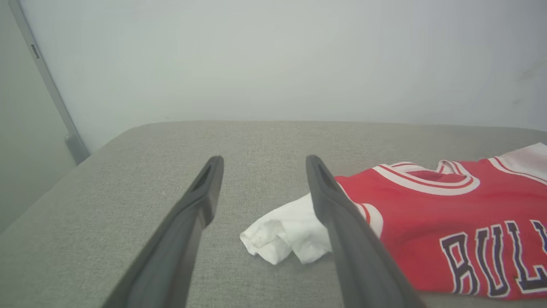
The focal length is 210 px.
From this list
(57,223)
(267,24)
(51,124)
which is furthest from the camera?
(51,124)

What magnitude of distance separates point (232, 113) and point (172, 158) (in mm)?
335

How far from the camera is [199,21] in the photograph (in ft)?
1.71

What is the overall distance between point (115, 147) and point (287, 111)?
0.45 metres

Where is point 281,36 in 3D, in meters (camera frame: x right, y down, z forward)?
(0.025, -0.292, 0.541)

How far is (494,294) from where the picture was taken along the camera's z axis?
166 mm

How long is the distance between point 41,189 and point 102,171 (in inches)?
19.33

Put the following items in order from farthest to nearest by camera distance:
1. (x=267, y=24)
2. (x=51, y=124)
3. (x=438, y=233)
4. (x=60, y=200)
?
(x=51, y=124), (x=267, y=24), (x=60, y=200), (x=438, y=233)

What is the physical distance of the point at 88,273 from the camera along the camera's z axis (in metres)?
0.19

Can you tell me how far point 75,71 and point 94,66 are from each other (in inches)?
2.72

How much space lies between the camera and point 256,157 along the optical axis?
0.34 meters

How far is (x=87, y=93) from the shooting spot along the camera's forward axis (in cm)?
61.9

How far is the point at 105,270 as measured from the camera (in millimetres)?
192

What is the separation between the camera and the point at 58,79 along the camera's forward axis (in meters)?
0.59

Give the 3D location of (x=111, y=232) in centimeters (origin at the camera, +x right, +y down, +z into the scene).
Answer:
(-18.1, 9.6, 22.6)

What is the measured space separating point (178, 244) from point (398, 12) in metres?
0.68

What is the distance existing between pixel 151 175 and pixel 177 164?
4.0cm

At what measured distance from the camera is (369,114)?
2.143 feet

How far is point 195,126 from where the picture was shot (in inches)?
17.99

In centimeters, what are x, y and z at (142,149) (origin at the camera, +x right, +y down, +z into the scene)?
(-23.5, 0.4, 37.1)

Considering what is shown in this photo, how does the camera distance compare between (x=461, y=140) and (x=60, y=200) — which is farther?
(x=461, y=140)

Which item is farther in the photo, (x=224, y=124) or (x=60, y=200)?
(x=224, y=124)

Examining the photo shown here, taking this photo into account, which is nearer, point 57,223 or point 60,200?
point 57,223
